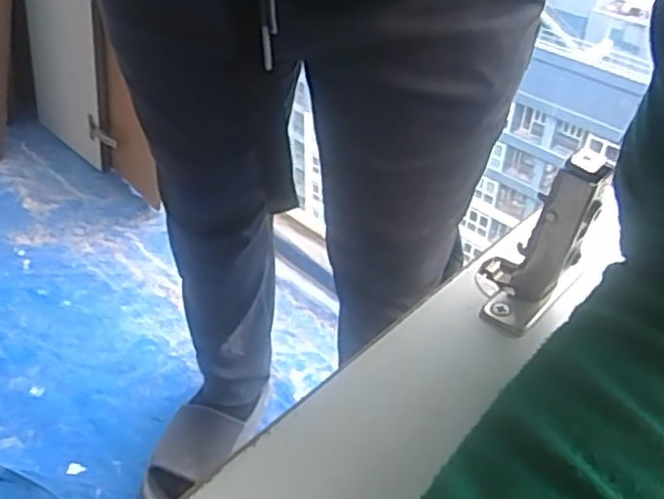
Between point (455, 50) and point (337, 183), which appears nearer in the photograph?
point (455, 50)

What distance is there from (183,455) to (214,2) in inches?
24.43

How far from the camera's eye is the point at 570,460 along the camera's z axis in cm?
15.9

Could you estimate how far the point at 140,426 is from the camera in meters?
1.009

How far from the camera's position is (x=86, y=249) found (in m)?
1.309

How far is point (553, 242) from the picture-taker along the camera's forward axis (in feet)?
0.889

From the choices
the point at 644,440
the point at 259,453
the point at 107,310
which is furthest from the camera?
the point at 107,310

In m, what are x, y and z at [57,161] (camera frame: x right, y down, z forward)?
(-0.633, -0.202, 1.535)

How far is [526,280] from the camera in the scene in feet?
0.951

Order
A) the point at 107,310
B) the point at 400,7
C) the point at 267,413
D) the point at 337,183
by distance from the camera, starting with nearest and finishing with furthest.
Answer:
the point at 400,7, the point at 337,183, the point at 267,413, the point at 107,310

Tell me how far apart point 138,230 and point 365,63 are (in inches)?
36.66

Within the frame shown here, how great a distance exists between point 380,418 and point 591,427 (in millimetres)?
96

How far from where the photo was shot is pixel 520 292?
11.61 inches

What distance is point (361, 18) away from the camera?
498mm

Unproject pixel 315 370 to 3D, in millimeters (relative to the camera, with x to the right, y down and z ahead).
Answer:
(-27, 195, 1080)

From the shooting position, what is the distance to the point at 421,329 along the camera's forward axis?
0.282 m

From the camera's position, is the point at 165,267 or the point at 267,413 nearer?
the point at 267,413

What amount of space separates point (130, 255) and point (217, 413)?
1.566ft

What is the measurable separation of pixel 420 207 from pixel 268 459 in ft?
1.245

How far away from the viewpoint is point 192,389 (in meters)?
1.053

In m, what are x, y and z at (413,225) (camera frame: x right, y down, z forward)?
(0.072, -0.022, 0.595)

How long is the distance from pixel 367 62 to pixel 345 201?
14.2cm

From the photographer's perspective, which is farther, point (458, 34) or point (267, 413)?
point (267, 413)
